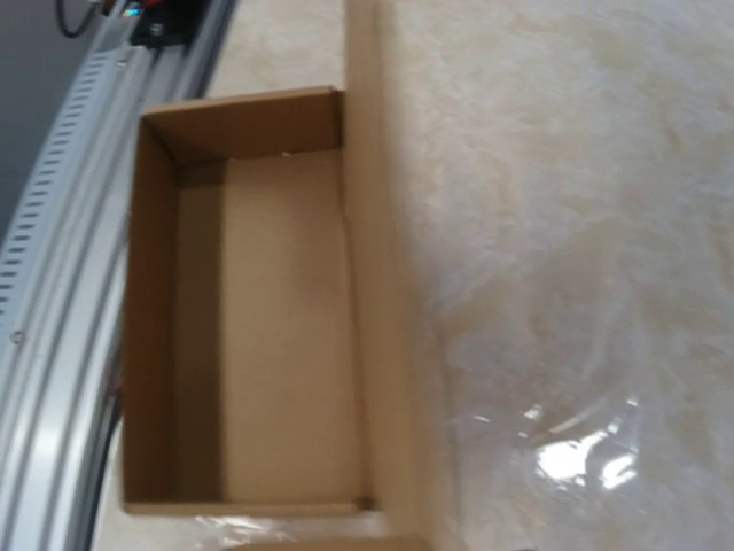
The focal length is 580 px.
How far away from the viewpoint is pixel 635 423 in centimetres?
29.6

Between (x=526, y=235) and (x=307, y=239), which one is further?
(x=526, y=235)

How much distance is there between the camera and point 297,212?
288mm

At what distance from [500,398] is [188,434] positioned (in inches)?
6.56

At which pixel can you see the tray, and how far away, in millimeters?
[264,321], 273 millimeters

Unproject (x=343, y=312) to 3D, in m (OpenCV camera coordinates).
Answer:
(-0.008, 0.017, 0.272)

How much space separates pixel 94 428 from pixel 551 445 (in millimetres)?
276

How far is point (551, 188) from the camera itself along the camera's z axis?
1.229 ft

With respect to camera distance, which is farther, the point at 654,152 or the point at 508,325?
the point at 654,152

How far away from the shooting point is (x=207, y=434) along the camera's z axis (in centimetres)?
25.9

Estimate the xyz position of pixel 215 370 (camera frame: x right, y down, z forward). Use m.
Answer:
(-0.069, 0.044, 0.268)

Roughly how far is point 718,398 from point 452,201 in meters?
0.203

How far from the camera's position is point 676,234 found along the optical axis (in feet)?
1.129

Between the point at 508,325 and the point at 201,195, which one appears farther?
the point at 508,325

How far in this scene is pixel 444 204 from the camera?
15.04 inches

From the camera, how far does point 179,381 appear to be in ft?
0.882

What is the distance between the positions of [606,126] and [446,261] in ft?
0.520

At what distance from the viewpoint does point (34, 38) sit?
0.574 metres
